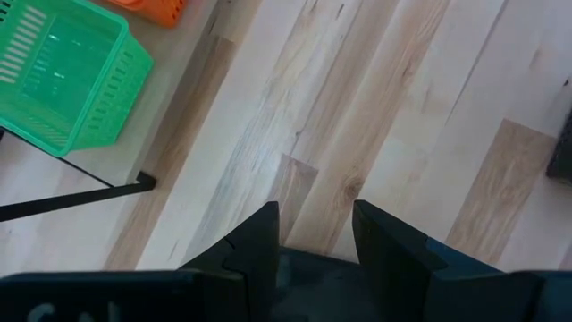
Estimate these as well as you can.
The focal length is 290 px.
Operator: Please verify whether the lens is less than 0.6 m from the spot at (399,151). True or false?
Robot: True.
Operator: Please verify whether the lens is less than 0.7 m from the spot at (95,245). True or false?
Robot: True.
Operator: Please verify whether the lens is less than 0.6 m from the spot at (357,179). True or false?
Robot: True.
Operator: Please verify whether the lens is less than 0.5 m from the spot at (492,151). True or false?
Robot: True.
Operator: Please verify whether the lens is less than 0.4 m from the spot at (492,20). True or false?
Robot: True.
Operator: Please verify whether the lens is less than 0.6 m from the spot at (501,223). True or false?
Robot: True.
